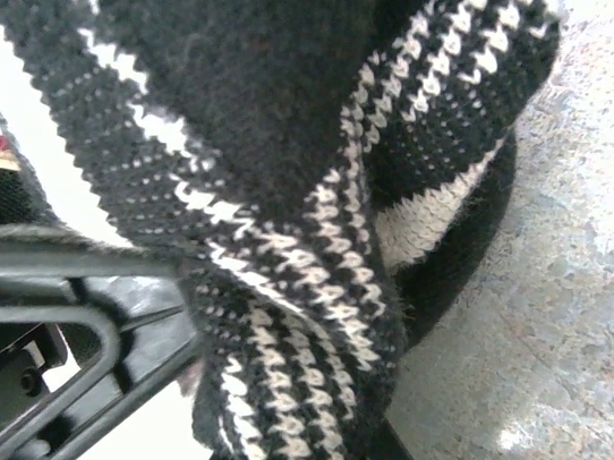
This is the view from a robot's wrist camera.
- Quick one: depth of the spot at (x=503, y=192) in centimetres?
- Roughly 8 centimetres
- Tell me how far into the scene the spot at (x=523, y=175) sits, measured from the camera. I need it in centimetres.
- Roughly 8 centimetres
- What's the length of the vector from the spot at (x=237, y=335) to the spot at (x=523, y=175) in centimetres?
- Roughly 6 centimetres
